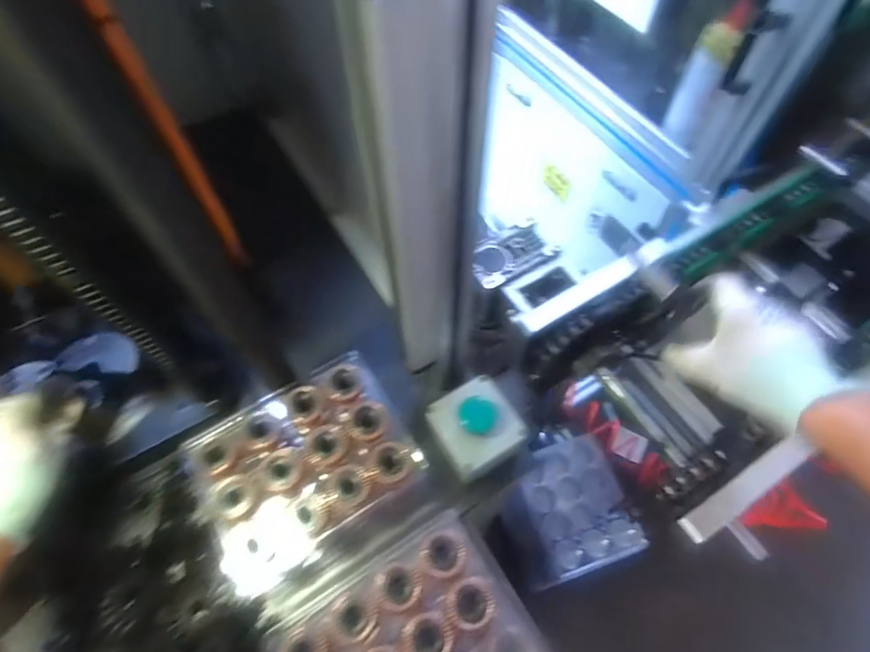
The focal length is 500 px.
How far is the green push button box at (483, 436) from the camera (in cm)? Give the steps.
Edge pixels: (450, 391), (500, 464)
Physical size ≈ 9.3 cm
Size in pixels = √((500 − 450)² + (464 − 391)²) = 88 px
Depth = focal length × physical size / size in pixels = 500 × 9.3 / 88 = 52.8 cm
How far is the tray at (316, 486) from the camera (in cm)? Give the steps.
Edge pixels: (218, 566), (416, 444)
Physical size ≈ 22.2 cm
Size in pixels = √((416 − 218)² + (566 − 444)²) = 233 px
Depth = focal length × physical size / size in pixels = 500 × 22.2 / 233 = 47.6 cm
